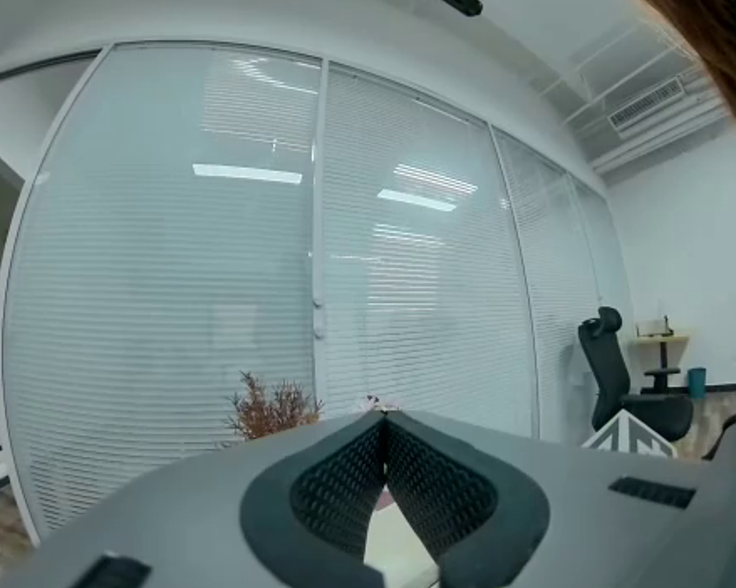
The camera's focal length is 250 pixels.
camera depth of point 388,312: 86.4 cm
camera-to-point 567,213 distance: 159.4 cm
lens-to-point 535,237 distance: 131.4 cm
distance between point 304,416 and point 364,243: 58.5 cm
closer: point 181,394 or point 440,307: Point 181,394
point 364,243 observed depth: 87.5 cm
